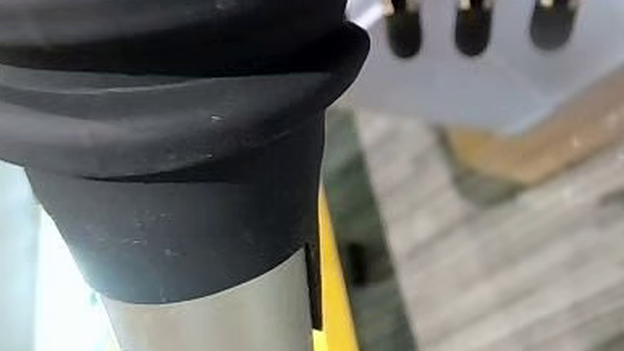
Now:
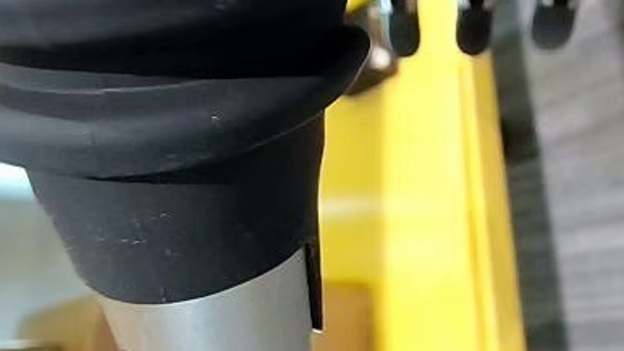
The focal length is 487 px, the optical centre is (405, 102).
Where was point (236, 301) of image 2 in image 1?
on the gripper
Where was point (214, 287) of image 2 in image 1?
on the gripper
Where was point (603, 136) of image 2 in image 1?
[445, 243]
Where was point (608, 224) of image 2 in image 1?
[463, 328]
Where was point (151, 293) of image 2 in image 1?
on the gripper
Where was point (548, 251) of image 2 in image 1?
out of view
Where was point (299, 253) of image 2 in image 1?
on the gripper
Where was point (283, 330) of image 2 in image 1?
on the gripper
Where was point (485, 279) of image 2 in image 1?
out of view
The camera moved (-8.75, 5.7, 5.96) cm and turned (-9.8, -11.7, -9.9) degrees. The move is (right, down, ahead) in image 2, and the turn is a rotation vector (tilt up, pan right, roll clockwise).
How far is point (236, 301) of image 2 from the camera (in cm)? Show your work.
In image 1: it moves with the camera, so can't triangulate
Depth ≈ 6.4 cm
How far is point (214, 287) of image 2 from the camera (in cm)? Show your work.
In image 1: it moves with the camera, so can't triangulate
Depth ≈ 6.2 cm
